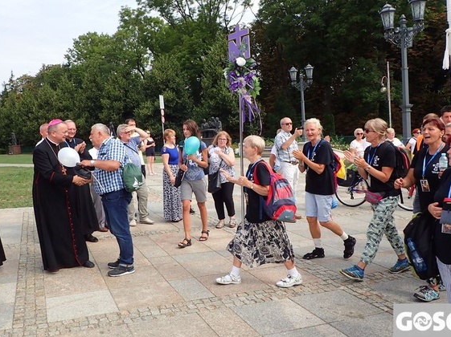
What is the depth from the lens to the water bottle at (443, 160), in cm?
390.2
